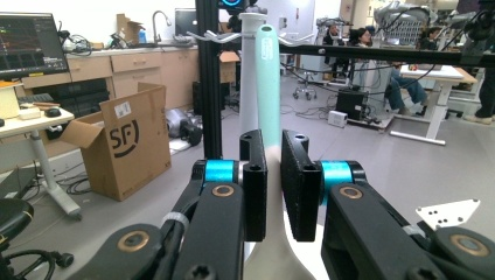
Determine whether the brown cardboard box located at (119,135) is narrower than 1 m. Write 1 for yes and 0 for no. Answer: 1
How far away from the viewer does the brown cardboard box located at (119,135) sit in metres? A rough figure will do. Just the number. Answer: 1.6
